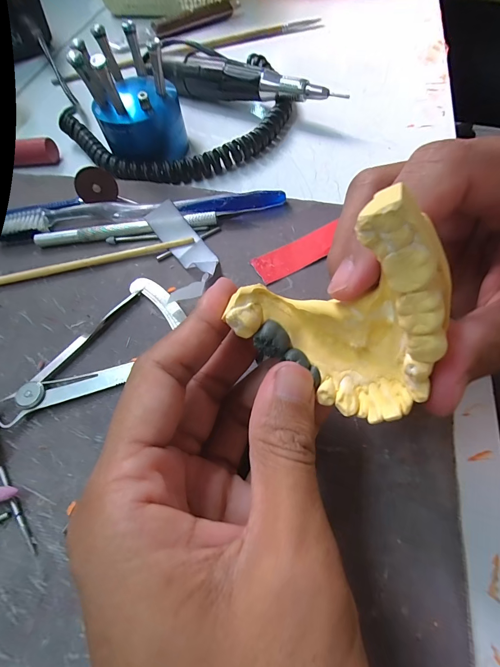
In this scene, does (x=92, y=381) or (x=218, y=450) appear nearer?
(x=218, y=450)

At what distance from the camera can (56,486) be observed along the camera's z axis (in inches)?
5.39

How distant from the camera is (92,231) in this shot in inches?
7.86

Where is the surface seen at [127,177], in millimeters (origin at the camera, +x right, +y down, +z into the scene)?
(-88, -111, 226)

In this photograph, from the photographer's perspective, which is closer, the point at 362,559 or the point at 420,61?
the point at 362,559

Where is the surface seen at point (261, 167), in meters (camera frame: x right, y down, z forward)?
(0.008, -0.121, 0.231)

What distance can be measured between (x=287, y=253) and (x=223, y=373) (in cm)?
9.8

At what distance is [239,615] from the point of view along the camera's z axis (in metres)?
0.06

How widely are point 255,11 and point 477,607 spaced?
21.22 inches

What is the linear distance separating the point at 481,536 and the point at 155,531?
0.407ft

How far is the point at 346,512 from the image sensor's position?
0.12 meters

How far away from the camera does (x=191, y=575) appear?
0.230 ft

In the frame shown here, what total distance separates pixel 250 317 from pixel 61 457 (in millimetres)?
113

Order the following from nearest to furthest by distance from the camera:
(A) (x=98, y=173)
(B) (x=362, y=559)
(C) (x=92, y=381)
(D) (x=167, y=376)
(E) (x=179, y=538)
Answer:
(E) (x=179, y=538)
(D) (x=167, y=376)
(B) (x=362, y=559)
(C) (x=92, y=381)
(A) (x=98, y=173)

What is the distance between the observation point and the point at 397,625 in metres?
0.11

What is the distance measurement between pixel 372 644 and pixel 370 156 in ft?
0.88

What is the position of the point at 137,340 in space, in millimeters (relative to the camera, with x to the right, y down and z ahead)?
(-60, 4, 169)

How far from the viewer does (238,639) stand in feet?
0.20

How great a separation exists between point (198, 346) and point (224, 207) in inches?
5.10

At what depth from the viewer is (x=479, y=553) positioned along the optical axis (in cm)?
11.9

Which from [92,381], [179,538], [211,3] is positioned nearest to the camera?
[179,538]

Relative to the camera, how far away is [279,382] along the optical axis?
99 mm
